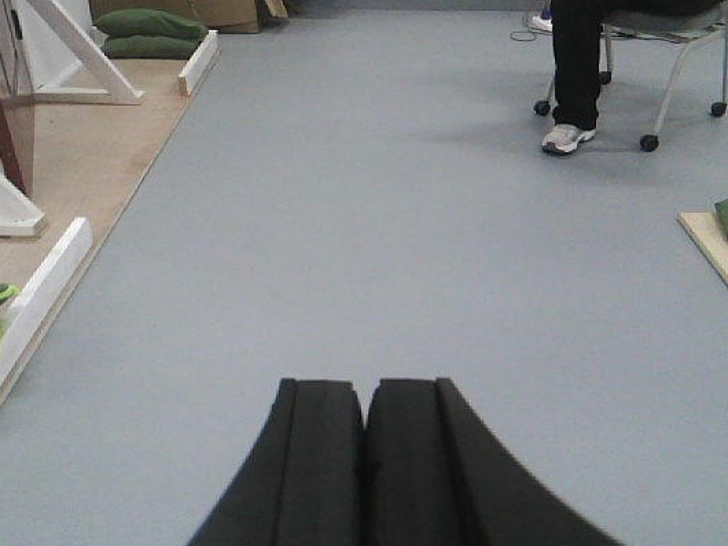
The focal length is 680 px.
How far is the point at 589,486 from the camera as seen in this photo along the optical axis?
1.21 meters

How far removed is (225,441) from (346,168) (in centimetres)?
116.9

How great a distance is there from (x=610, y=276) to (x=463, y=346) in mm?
496

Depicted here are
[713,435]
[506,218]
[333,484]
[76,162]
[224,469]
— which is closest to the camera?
[333,484]

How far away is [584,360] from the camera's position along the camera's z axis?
148.4 cm

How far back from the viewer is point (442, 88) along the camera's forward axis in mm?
2868

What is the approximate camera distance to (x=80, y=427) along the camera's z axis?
4.267 ft

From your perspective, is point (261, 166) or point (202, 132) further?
point (202, 132)

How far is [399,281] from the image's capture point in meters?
1.71

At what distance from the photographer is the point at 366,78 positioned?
2944 millimetres

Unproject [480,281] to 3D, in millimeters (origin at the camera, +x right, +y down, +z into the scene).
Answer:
(291, 22, 1716)

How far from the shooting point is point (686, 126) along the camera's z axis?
2.57 metres

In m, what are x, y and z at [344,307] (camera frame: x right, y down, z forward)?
(-0.048, 0.083, 1.616)

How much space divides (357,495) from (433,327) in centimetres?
147.0

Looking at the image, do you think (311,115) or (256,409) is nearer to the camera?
(256,409)

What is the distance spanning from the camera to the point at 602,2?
2187mm

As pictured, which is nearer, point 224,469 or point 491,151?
point 224,469

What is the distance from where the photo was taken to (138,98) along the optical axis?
259.6cm

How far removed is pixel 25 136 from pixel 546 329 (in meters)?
1.63

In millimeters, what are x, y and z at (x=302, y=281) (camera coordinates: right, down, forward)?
(-153, 22, 1700)

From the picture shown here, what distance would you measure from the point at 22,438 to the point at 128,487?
9.69 inches

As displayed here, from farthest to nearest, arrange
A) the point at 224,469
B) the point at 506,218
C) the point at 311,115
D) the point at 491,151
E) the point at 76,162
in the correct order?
1. the point at 311,115
2. the point at 491,151
3. the point at 76,162
4. the point at 506,218
5. the point at 224,469

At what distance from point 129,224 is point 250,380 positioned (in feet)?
2.44
